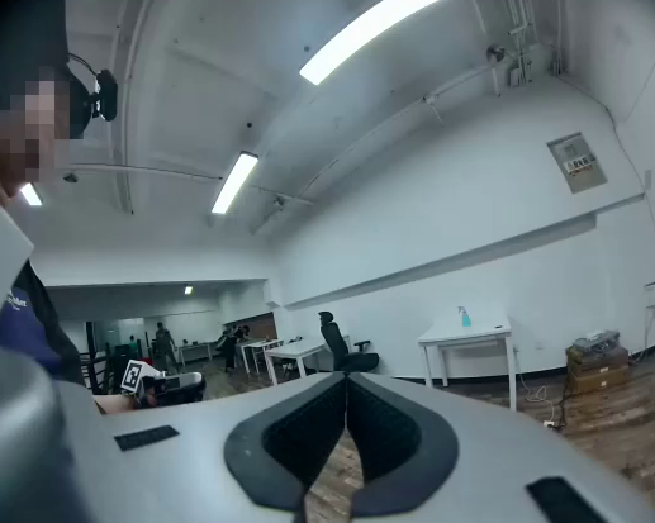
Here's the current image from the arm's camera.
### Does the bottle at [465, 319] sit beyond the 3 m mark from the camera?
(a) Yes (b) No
b

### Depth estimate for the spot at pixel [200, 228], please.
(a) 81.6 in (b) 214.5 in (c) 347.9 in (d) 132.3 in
d

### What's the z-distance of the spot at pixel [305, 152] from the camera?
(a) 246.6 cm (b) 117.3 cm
a

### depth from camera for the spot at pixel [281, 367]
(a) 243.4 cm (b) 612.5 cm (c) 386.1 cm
c

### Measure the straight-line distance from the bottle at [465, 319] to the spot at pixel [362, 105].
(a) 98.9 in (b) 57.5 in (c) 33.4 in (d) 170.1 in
a

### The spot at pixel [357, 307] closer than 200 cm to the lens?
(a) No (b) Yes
a

